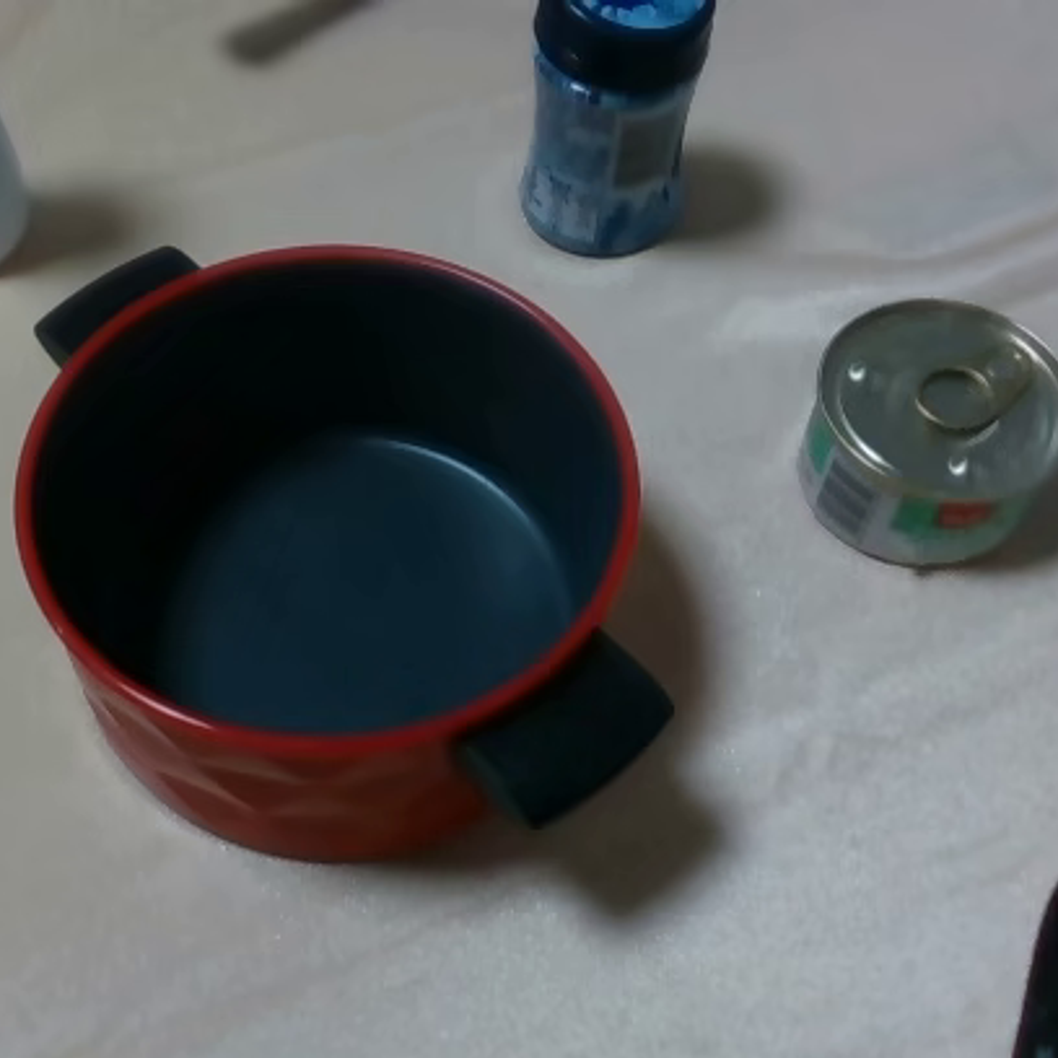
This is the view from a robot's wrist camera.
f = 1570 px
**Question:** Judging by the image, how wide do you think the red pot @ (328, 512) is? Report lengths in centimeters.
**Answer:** Just about 13.6 centimeters.

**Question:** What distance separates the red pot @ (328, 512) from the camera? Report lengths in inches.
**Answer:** About 17.2 inches from the camera.

